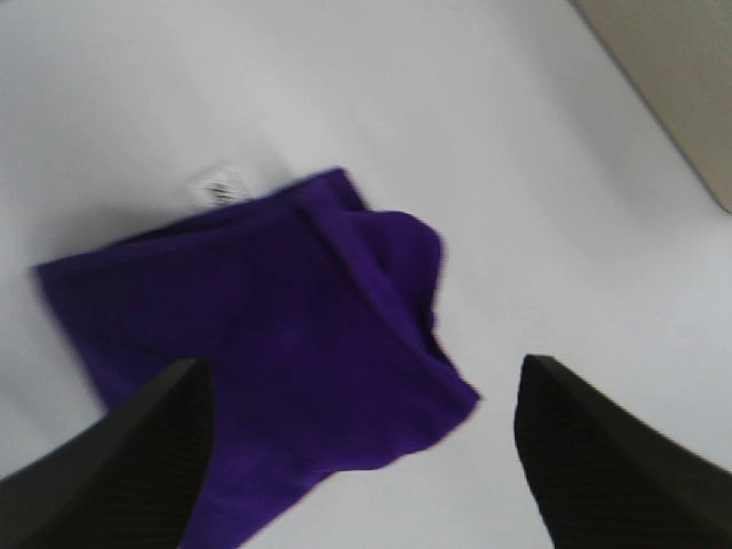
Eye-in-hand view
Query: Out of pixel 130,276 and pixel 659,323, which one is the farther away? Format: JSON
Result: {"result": "pixel 659,323"}
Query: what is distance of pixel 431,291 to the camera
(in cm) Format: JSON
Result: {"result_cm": 31.5}
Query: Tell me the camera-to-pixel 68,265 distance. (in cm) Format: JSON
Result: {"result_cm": 24.3}
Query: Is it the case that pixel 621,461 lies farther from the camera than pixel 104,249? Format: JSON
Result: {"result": false}
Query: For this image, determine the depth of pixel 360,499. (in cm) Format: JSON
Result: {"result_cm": 28.3}
